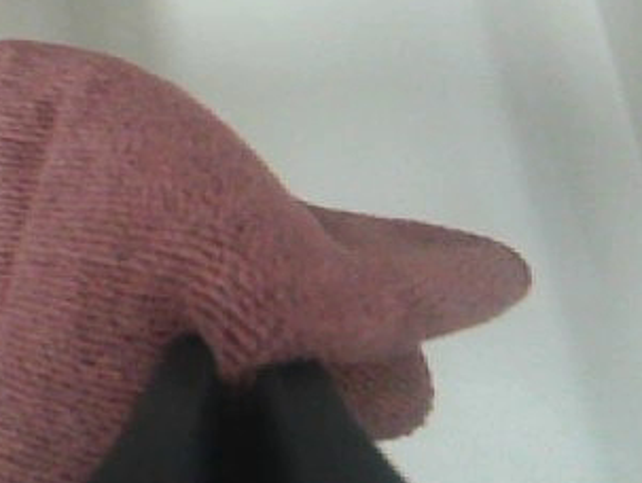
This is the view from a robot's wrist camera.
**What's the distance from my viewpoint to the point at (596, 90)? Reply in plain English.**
The point at (596, 90) is at a depth of 38.5 centimeters.

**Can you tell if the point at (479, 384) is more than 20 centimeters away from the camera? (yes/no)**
Yes.

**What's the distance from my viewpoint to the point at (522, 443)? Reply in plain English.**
The distance from the camera to the point at (522, 443) is 37.7 centimeters.

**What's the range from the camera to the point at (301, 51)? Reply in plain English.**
The point at (301, 51) sits 39.2 centimeters from the camera.

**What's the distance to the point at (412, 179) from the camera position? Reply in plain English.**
The camera sees the point at (412, 179) at a depth of 38.6 centimeters.

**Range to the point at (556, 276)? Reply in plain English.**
The distance from the camera to the point at (556, 276) is 38.0 centimeters.

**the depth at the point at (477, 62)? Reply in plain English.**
From the viewpoint of this photo, the point at (477, 62) is 38.8 centimeters away.

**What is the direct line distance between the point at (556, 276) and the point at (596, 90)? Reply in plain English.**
The real-world distance between the point at (556, 276) and the point at (596, 90) is approximately 6.8 centimeters.

